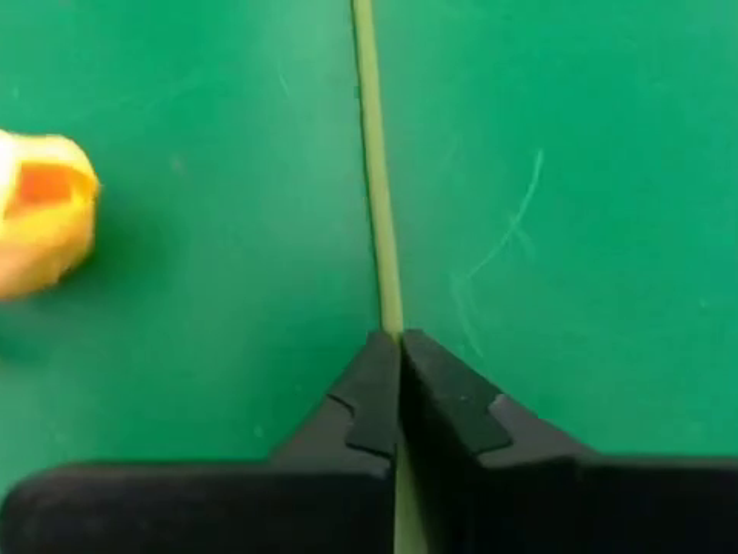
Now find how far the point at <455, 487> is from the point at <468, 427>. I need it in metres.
Roughly 0.008 m in a straight line.
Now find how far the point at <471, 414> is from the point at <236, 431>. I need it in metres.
Roughly 0.062 m in a straight line.
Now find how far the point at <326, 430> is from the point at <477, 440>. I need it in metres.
Roughly 0.019 m in a straight line.
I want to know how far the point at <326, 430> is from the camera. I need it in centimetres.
The camera is 6.4 cm from the point at <326, 430>.
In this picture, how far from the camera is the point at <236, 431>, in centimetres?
Depth: 11.0 cm.
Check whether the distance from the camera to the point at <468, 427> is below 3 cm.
No
